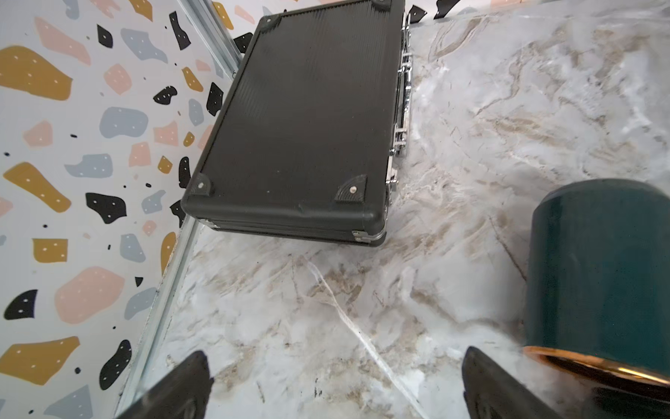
the spot at pixel (145, 36)/the spot at pixel (425, 172) farther from lens:
The spot at pixel (145, 36)
the spot at pixel (371, 206) ↔ the spot at pixel (210, 245) distance:
206 mm
further back: the spot at pixel (371, 206) or the spot at pixel (530, 179):
The spot at pixel (530, 179)
est. distance the spot at pixel (530, 179) to the spot at pixel (425, 172):
95 mm
